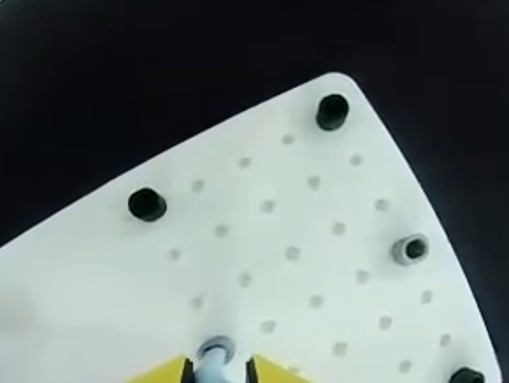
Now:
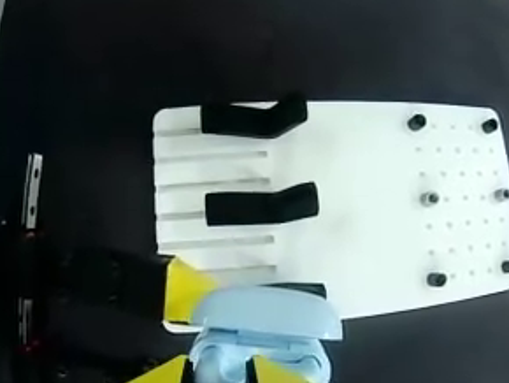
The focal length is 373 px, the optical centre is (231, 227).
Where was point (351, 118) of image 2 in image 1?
[44, 254]
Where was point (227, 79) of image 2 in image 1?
out of view
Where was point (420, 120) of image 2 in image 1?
[142, 201]
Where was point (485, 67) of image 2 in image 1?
[302, 2]
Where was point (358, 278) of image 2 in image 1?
out of view
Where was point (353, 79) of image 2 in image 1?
[46, 177]
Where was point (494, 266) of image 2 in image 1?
out of view
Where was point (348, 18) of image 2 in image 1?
[36, 75]
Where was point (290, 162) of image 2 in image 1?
out of view
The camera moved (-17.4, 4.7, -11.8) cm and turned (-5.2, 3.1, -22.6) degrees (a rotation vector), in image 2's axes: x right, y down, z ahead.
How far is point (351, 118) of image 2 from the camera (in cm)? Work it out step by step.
Same point in image 1: (44, 254)
Lens distortion: too large to triangulate
Depth by eye ≈ 25.9 cm
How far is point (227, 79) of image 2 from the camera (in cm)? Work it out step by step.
Same point in image 1: out of view, so can't triangulate
Depth by eye ≈ 26.7 cm
